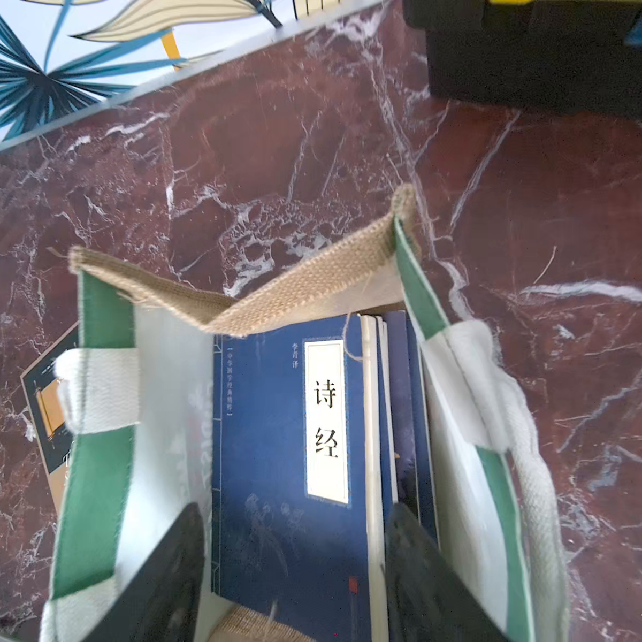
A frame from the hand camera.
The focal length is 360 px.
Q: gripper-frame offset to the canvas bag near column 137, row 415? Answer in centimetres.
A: left by 8.5, down by 4.6, forward by 9.0
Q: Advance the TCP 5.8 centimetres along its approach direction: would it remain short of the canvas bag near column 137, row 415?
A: yes
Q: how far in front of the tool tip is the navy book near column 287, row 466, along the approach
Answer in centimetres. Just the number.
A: 11.1
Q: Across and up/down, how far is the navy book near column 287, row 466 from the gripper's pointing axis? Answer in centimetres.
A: left by 0.4, down by 10.4
